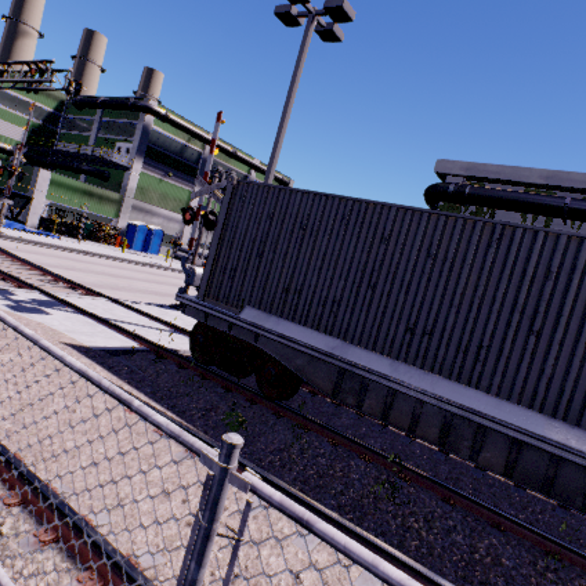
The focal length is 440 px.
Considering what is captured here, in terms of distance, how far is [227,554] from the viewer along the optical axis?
405cm

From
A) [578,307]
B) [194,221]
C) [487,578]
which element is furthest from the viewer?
[194,221]

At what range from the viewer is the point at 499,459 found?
5644 mm

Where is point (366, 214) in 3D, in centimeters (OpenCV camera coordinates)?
(127, -131, 738)

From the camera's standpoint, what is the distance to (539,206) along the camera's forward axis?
2027 cm

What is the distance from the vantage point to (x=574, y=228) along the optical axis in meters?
20.7

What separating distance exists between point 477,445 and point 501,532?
113 cm

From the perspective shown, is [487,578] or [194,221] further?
[194,221]

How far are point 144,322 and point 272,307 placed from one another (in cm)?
609

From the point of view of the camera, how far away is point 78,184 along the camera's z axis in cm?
4255

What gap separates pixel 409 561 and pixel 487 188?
69.9 ft

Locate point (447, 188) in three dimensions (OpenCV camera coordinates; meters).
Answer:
(8.25, -5.54, 22.98)

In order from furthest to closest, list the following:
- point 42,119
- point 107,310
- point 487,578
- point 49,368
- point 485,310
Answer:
point 42,119, point 107,310, point 49,368, point 485,310, point 487,578

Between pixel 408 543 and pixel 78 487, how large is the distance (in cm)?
361

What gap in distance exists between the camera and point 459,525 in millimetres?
5614

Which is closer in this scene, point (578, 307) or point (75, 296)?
point (578, 307)

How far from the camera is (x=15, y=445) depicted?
4.97m

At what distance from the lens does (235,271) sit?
8977 mm

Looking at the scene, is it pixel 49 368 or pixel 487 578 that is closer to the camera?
pixel 487 578

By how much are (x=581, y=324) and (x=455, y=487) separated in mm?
3270

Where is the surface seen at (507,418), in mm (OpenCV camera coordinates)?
(2828, 1641, 5569)

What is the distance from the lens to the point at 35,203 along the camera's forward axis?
131 ft

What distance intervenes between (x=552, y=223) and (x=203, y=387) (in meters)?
20.1
